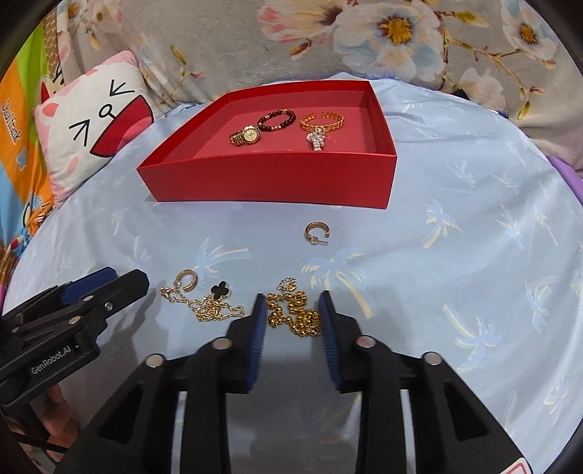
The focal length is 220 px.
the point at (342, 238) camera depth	156 millimeters
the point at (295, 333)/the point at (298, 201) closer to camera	the point at (295, 333)
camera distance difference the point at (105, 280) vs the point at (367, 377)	76 millimeters
